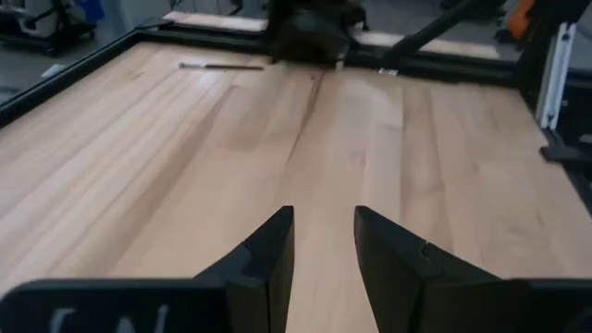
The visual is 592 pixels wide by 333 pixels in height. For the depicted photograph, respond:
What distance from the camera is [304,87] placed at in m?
0.490

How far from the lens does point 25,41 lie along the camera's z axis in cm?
232.0

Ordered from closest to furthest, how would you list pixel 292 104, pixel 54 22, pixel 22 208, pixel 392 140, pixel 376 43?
pixel 22 208
pixel 392 140
pixel 292 104
pixel 376 43
pixel 54 22

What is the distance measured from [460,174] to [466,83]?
9.54 inches

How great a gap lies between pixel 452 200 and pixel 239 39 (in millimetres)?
492

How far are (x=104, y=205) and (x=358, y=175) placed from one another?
0.909 ft

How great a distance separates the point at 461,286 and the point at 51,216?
0.373 m

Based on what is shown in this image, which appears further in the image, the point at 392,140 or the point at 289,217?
the point at 392,140

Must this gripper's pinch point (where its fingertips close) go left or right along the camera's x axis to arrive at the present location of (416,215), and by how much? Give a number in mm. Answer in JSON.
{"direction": "right", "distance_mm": 113}

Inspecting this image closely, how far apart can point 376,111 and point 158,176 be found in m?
0.310

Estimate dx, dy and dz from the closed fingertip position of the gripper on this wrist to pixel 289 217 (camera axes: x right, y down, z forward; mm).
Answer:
(-13, -4, -16)

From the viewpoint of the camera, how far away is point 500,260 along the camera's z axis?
27.7cm

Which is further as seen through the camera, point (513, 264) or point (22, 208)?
point (22, 208)

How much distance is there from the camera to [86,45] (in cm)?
246.3

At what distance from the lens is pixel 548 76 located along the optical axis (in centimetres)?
43.6

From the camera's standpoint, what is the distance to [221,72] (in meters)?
0.520

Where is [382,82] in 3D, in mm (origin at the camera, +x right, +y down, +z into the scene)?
(143, -147, 509)

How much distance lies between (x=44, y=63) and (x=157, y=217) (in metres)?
2.791

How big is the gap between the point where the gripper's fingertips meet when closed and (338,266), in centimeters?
17.5

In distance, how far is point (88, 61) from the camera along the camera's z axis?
509 mm

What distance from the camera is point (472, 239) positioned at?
0.292m

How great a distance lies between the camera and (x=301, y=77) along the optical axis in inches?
20.29

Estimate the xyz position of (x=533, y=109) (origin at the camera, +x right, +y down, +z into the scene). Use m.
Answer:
(0.361, -0.092, 0.456)

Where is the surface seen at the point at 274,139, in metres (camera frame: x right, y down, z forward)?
(-0.032, -0.039, 0.395)

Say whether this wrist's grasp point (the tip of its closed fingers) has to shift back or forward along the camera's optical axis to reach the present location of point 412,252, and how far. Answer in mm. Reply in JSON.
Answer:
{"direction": "back", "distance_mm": 40}

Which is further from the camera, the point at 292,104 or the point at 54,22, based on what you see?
the point at 54,22

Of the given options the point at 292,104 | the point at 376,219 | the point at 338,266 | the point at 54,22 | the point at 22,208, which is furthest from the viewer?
the point at 54,22
